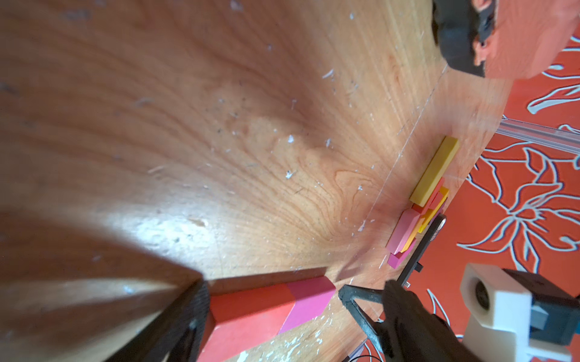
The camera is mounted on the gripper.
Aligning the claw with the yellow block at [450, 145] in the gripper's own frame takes 0.195m right and 0.005m up.
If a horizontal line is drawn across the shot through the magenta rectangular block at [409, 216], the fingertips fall below it.
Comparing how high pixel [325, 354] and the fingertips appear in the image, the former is lower.
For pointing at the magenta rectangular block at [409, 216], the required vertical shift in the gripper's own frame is down.
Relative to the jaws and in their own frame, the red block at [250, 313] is 0.022m left, 0.021m down and 0.002m forward.
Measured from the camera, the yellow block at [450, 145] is 0.252m away.
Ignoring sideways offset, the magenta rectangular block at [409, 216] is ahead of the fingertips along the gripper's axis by 0.157m.
